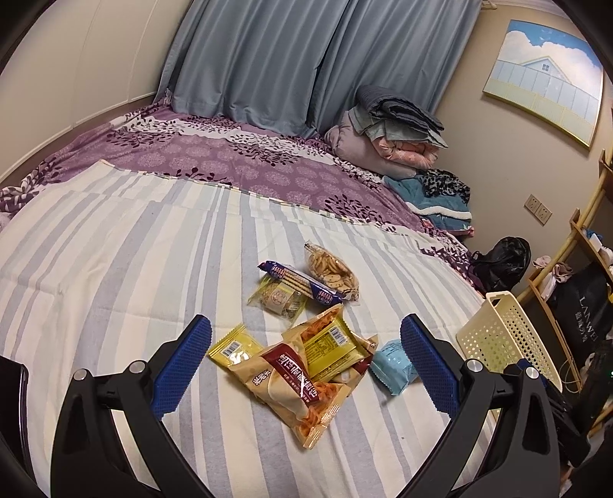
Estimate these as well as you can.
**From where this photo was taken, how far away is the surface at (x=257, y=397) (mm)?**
195

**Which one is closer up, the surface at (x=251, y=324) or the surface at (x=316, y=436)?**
surface at (x=316, y=436)

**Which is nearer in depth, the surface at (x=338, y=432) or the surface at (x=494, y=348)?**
surface at (x=338, y=432)

